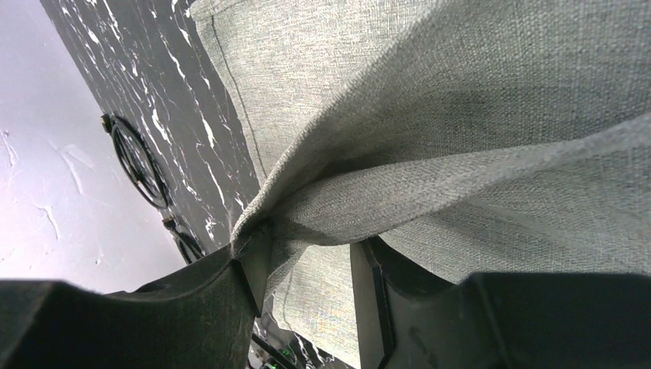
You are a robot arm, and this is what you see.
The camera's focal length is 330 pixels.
how far do I still have to push forward to be even with the cloth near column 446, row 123
Use a full sentence.
Answer: The approach-axis offset between the TCP and the cloth is 1.7 centimeters.
what sideways move puts the gripper in line with the cloth? Use a full sentence.
Answer: Centering the tool tip on the cloth calls for a sideways translation of 5.4 centimeters right.
